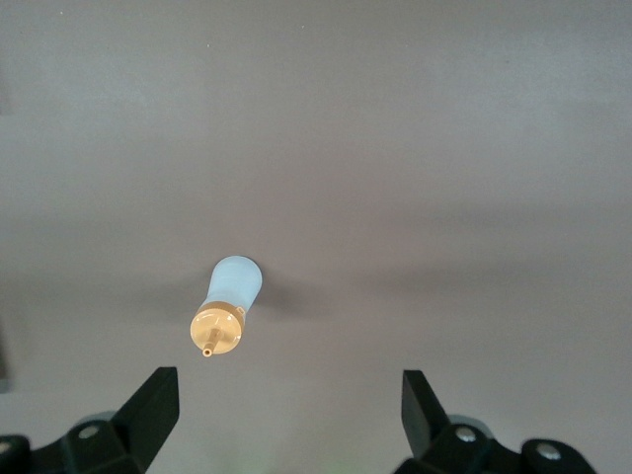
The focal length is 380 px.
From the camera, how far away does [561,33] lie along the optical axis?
18.67 inches

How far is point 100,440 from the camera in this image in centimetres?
10.2

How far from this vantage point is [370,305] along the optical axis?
0.56 m

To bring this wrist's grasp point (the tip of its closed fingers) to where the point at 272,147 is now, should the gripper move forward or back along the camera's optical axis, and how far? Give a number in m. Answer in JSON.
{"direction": "forward", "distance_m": 0.336}

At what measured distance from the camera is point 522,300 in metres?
0.57

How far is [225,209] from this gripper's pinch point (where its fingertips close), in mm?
387

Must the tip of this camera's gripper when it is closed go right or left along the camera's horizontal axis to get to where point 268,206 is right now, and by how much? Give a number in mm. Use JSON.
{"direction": "left", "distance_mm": 58}

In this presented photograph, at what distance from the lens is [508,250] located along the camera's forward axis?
1.795ft

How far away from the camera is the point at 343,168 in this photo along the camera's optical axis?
510 mm

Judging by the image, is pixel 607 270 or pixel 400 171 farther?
pixel 607 270

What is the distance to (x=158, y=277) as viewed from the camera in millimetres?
543

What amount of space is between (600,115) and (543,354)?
358 millimetres

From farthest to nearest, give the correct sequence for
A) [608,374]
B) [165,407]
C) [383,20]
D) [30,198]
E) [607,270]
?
[608,374] → [607,270] → [30,198] → [383,20] → [165,407]

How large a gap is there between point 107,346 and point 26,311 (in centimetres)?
12.3

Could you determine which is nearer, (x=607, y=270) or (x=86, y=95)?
(x=86, y=95)

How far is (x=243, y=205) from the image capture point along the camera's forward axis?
519mm

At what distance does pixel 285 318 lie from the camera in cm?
56.5

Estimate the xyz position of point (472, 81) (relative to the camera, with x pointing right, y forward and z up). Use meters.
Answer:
(0.197, 0.486, 0.201)

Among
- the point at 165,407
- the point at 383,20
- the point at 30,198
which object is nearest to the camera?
the point at 165,407

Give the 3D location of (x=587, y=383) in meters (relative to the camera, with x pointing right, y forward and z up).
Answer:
(0.433, 0.610, -0.234)

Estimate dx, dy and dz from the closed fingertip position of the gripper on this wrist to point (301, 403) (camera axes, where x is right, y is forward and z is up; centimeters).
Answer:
(-1.6, 44.1, -20.2)

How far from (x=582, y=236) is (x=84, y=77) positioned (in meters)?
0.70

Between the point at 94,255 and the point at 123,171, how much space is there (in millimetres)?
129

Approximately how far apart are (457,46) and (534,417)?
585 millimetres

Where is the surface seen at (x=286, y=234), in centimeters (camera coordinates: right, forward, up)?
(-4.4, 53.2, 0.6)

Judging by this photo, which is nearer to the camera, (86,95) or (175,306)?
(86,95)

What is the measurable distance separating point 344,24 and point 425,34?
101 mm
